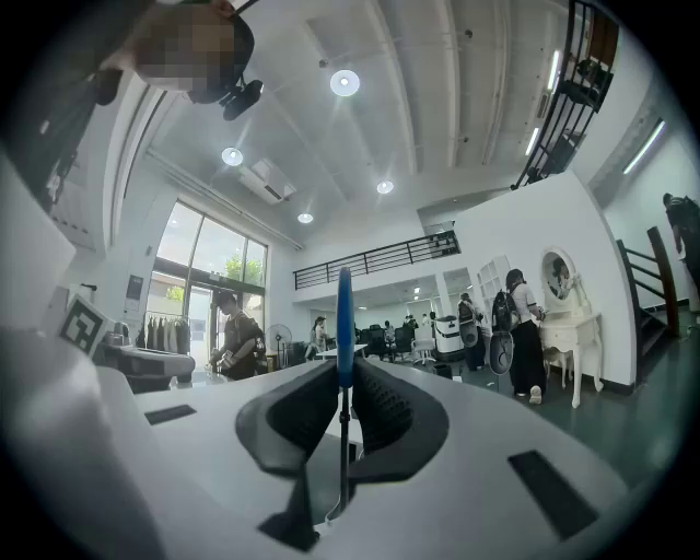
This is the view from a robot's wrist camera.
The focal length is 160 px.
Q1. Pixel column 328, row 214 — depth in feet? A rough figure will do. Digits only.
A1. 22

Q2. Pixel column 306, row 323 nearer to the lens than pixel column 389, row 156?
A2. no

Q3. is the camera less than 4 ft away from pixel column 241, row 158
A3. no

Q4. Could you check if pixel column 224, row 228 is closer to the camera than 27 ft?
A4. yes

